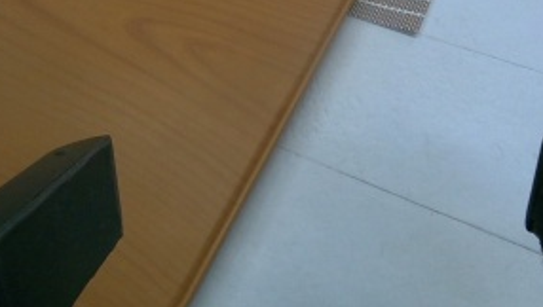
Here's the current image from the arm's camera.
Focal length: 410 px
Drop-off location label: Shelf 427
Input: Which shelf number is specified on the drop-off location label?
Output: Shelf 427
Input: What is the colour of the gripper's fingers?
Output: The gripper's fingers are black.
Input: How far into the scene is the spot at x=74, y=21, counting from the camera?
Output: 23.7 cm
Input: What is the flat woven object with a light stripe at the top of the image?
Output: A woven mat
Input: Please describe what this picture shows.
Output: The picture shows a brown wood-grain surface beside a pale floor with thin seams, with part of a woven mat at the top and dark gripper fingers at the sides.
